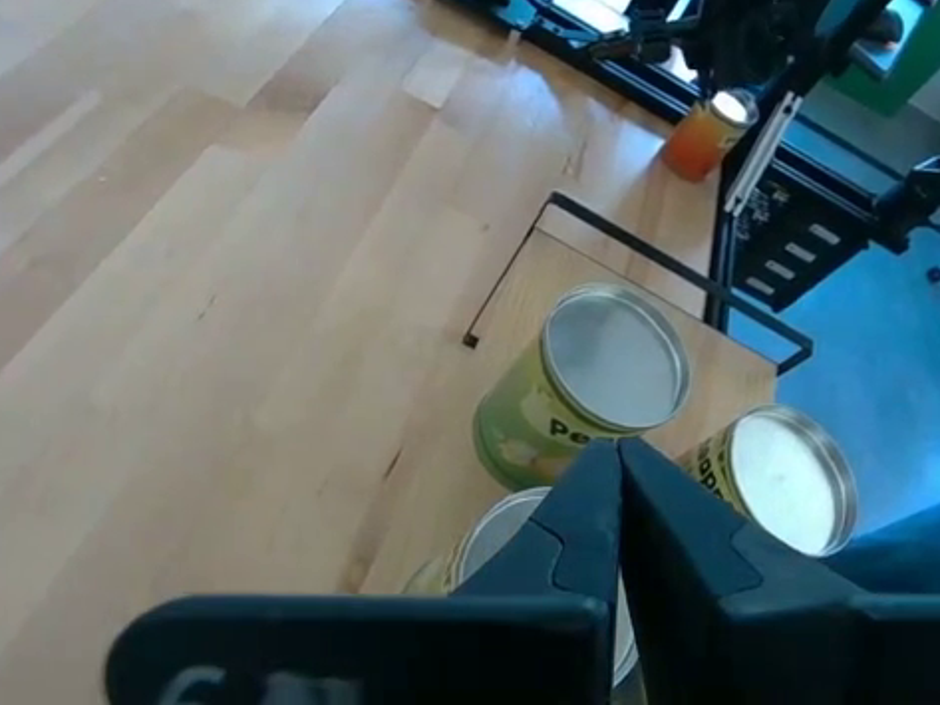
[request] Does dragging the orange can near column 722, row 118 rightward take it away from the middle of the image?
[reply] yes
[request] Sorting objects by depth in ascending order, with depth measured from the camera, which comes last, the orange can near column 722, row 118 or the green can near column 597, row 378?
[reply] the orange can
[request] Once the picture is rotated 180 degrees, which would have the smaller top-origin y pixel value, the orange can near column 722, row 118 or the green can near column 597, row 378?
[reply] the green can
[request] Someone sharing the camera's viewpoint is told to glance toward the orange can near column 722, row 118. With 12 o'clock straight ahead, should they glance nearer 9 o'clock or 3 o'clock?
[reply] 3 o'clock
